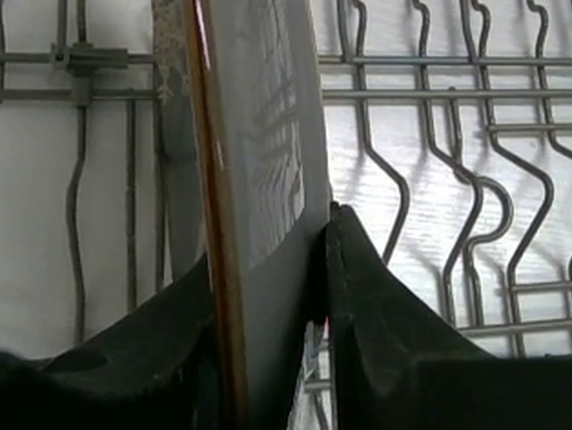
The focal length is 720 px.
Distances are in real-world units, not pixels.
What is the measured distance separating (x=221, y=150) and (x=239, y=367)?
0.025 m

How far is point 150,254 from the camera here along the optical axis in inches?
11.05

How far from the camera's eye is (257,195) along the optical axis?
9.4 cm

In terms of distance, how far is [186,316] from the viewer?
0.304ft

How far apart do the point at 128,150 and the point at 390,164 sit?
0.353 feet

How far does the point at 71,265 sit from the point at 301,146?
0.174 m

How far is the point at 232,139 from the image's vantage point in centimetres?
8.4

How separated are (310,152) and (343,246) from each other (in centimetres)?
2.2

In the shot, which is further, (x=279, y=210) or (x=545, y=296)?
(x=545, y=296)

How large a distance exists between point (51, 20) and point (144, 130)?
0.059m

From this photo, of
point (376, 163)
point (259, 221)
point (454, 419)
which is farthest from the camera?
point (376, 163)

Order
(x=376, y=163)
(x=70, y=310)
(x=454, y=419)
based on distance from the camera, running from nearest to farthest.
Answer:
(x=454, y=419), (x=70, y=310), (x=376, y=163)

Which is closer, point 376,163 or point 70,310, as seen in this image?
point 70,310

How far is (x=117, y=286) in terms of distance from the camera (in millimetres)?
278

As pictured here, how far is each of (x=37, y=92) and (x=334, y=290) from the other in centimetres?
21.6

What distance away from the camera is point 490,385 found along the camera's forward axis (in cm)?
3.3

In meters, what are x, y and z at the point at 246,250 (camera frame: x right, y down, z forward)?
(-0.005, 0.004, 0.088)

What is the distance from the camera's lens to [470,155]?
12.22 inches

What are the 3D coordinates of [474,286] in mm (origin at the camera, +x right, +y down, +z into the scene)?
(78, 29, 300)

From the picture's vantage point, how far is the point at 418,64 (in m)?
0.310

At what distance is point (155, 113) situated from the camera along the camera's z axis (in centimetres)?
28.6

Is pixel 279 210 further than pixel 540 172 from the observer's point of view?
No

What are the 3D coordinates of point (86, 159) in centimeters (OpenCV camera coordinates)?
(-7.7, -2.2, 28.3)
